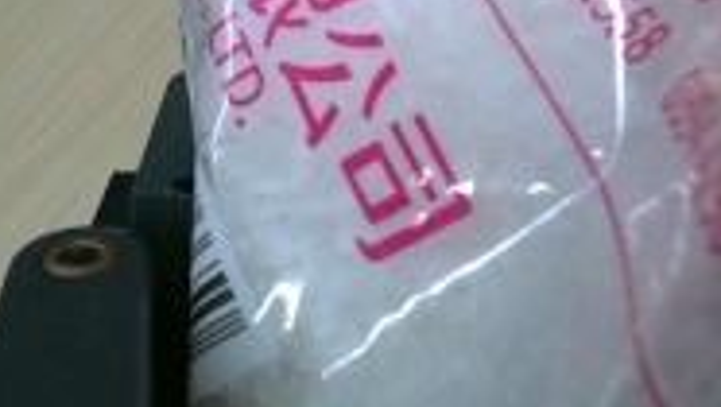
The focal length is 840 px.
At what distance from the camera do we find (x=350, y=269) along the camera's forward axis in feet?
0.248

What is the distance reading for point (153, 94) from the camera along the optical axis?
31.9 cm

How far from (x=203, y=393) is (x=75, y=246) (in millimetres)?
18

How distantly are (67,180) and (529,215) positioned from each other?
0.276m

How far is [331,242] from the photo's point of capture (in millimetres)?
77

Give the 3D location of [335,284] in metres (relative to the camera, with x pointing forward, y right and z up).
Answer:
(0.076, -0.002, -0.007)

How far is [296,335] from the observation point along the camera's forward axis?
0.075 meters

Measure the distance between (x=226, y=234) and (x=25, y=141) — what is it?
11.62 inches

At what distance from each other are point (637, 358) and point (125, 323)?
3.9 centimetres

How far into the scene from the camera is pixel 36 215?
0.317m

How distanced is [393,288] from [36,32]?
1.175 ft

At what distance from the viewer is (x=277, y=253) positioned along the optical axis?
3.07 inches

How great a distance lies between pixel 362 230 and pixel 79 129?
0.280 meters

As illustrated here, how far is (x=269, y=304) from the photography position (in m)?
0.077

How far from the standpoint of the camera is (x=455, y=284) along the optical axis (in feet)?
0.239

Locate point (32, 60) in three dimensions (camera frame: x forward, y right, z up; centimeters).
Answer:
(37.4, -15.1, 6.6)

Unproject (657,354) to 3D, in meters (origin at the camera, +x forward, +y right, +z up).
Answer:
(0.064, 0.022, -0.011)

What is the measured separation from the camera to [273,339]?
76mm
